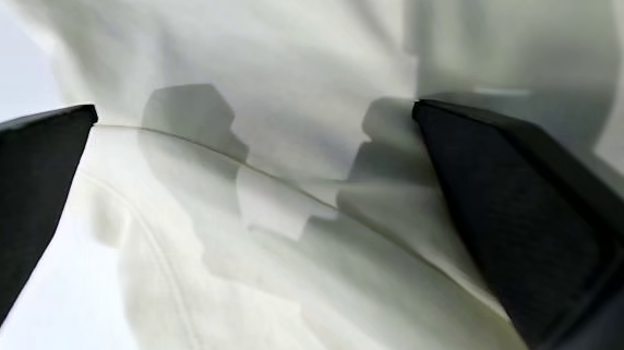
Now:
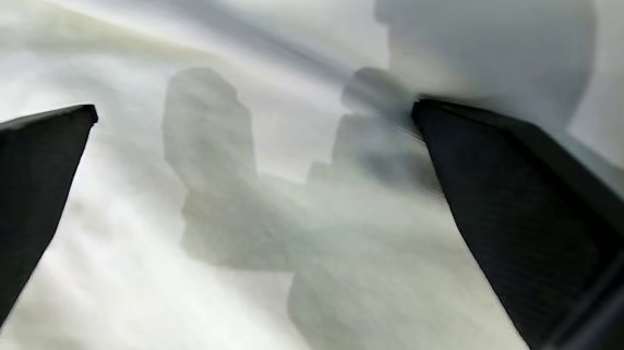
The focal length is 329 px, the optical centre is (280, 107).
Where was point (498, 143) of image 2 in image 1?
on the gripper
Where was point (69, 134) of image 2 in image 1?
on the gripper
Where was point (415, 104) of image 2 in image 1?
on the gripper
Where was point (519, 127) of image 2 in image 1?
on the gripper
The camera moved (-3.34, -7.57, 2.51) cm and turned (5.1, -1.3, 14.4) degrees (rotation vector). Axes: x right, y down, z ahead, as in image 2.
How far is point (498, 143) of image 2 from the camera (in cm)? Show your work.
Same point in image 1: it moves with the camera, so can't triangulate
Depth by eye ≈ 6.2 cm
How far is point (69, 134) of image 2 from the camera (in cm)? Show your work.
Same point in image 1: it moves with the camera, so can't triangulate
Depth by eye ≈ 8.8 cm
